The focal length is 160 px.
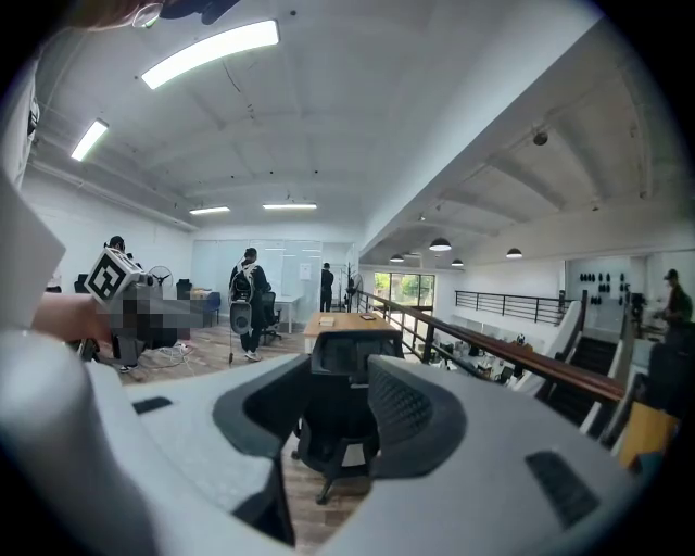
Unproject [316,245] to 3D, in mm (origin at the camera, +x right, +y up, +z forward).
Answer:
(-664, 843, 4333)

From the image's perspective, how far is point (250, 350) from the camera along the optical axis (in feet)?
7.518

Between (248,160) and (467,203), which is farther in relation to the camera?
(467,203)

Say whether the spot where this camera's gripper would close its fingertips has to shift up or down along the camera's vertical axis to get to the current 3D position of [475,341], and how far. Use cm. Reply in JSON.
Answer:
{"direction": "down", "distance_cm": 32.6}

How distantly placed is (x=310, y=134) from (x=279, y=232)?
2.644 m

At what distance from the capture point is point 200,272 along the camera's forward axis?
13.156 ft

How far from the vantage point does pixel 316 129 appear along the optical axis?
6.912 feet

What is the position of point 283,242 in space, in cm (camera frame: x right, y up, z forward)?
(-154.9, 93.6, 425.2)

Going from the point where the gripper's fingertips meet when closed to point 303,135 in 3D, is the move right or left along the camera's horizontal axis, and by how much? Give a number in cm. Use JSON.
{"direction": "left", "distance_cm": 62.4}

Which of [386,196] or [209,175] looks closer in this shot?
[386,196]

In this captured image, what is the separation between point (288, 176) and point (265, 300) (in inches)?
108.60

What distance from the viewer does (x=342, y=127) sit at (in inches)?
81.40

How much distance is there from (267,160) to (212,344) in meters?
3.638

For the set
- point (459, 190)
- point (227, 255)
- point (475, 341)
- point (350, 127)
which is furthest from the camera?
point (227, 255)

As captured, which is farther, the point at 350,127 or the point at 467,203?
the point at 467,203

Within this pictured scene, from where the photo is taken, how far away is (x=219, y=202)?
3.947 metres

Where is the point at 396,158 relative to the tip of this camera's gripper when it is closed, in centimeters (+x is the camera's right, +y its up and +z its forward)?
(72.7, 159.4, 167.3)

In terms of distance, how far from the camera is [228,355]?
2.045 m

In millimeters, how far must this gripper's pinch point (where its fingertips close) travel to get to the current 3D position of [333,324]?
1799

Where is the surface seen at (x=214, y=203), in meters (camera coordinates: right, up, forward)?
(-3.786, 2.205, 3.932)

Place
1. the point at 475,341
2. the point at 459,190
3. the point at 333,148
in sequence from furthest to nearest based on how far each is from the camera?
the point at 459,190, the point at 333,148, the point at 475,341

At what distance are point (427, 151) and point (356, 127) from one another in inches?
65.36

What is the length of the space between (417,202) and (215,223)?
17.269 feet

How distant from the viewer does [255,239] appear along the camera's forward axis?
417.8 centimetres

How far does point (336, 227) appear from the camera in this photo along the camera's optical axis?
438.2 centimetres

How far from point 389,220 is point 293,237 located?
290.3cm

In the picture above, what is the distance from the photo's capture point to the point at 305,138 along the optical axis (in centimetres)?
227.8
